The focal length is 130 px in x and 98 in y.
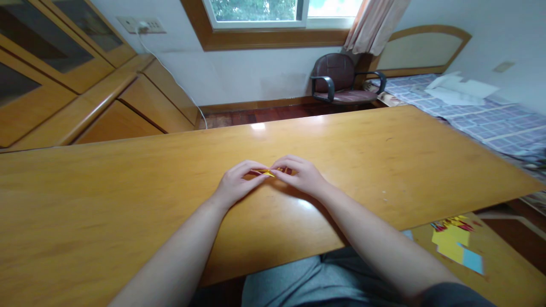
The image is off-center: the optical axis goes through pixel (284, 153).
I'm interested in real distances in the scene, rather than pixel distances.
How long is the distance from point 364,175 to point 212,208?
1.224 feet

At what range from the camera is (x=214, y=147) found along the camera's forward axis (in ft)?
1.348

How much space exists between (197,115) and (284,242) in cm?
173.2

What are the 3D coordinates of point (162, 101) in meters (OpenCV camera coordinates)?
(-0.894, -0.507, 0.976)

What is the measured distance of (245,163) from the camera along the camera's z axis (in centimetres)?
27.5

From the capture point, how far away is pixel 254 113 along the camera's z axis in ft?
5.558

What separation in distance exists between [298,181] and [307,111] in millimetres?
1721

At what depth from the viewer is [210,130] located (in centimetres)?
46.5

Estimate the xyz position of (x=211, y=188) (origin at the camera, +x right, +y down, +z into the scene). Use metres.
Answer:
(-0.180, 0.116, 0.331)

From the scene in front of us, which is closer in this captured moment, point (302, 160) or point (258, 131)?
point (302, 160)

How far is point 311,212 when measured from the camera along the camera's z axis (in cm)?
29.8

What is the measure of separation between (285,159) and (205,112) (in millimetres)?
1806

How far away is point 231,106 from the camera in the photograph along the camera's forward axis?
1648mm

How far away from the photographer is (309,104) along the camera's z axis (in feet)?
5.685

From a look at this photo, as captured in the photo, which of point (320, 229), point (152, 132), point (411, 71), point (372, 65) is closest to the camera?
point (320, 229)

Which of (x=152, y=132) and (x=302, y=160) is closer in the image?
(x=302, y=160)

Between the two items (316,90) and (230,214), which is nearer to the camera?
(230,214)

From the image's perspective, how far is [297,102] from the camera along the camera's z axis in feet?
5.582

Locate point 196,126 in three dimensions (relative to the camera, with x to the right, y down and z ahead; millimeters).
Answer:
(-965, -402, 1479)

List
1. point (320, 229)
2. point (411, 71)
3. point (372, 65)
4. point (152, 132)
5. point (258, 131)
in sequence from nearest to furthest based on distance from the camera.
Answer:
point (320, 229)
point (258, 131)
point (152, 132)
point (372, 65)
point (411, 71)

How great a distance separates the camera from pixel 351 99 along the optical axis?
118.0 cm

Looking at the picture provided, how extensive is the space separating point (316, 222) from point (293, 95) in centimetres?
176.5

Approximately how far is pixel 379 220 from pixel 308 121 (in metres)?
0.431
